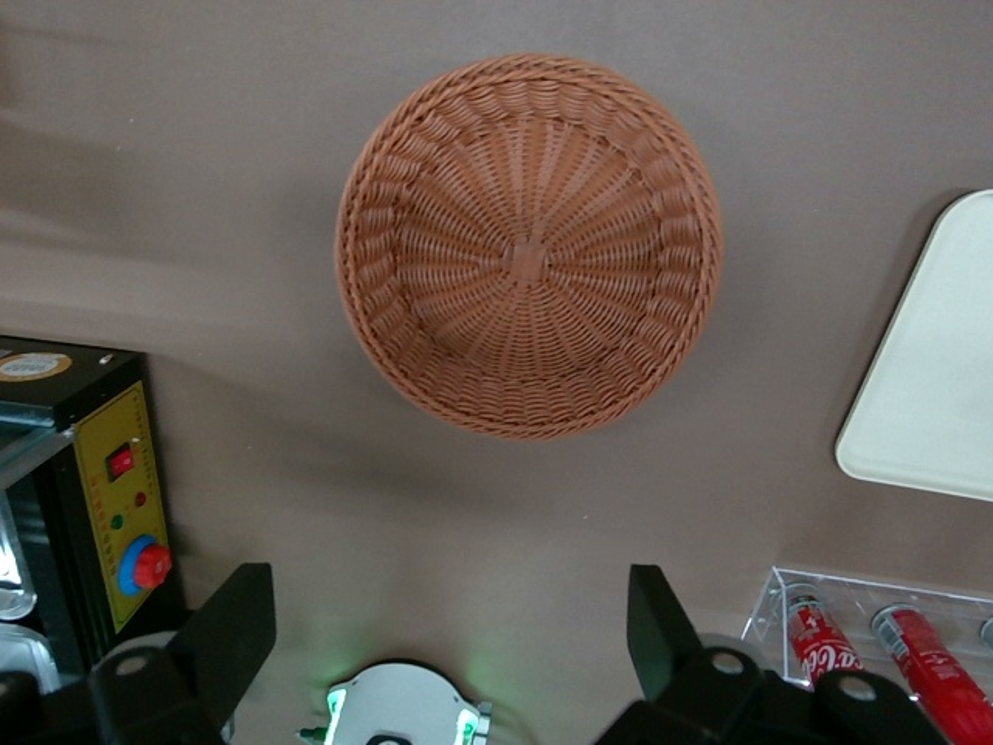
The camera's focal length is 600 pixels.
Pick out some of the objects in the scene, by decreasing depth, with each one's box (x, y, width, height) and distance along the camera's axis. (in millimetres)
clear plastic container: [742, 567, 251, 128], 633 mm
red soda can: [785, 584, 78, 100], 561 mm
white tray: [836, 189, 157, 311], 544 mm
red soda can: [872, 604, 121, 141], 538 mm
black yellow machine: [0, 337, 185, 354], 524 mm
brown wicker basket: [337, 54, 384, 385], 494 mm

